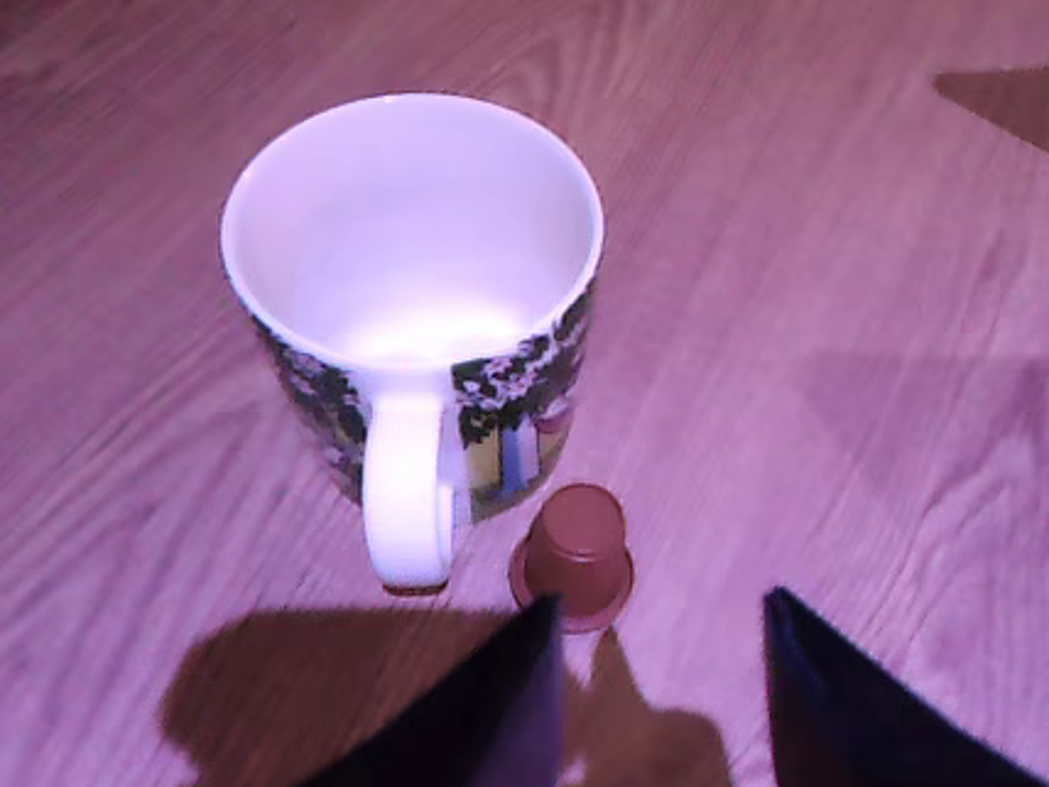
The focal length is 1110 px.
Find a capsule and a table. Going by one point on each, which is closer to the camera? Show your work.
Capsule: at (577, 547), depth ≈ 24.9 cm
Table: at (930, 278), depth ≈ 34.3 cm
Depths: 24.9 < 34.3
Closer: capsule
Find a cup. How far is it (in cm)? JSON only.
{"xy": [412, 278], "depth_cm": 29.9}
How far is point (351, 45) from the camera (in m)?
0.40
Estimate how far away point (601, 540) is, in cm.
25.0
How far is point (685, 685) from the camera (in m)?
0.26
